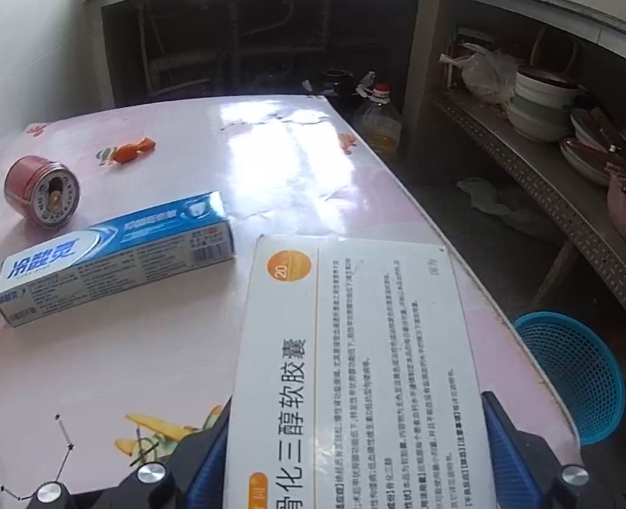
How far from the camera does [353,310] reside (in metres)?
0.115

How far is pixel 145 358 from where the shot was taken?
22.1 cm

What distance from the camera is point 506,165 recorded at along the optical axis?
0.751m

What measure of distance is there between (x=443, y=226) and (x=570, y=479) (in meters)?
1.089

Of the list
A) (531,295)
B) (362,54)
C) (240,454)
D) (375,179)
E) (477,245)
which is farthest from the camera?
(362,54)

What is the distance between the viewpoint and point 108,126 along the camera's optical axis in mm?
508

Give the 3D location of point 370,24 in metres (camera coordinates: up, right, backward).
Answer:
(0.919, 0.196, -1.302)

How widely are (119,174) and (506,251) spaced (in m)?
1.005

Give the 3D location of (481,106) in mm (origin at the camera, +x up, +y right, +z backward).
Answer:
(416, 441, -906)

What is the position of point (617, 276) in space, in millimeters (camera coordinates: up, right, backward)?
(-19, 490, -473)

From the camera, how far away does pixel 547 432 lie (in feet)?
0.583

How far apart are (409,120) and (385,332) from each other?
46.04 inches

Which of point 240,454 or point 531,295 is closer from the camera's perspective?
point 240,454

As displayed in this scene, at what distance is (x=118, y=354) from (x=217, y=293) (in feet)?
0.268

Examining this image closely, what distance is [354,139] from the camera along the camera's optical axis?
0.447 meters

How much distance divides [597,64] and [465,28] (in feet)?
1.450

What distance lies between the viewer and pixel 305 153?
41.4 centimetres

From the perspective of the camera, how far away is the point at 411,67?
1.069 m

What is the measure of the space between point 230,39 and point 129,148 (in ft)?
3.829

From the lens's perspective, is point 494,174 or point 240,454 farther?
point 494,174

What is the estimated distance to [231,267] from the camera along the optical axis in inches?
11.05

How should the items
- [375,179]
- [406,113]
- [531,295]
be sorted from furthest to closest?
[406,113] → [531,295] → [375,179]
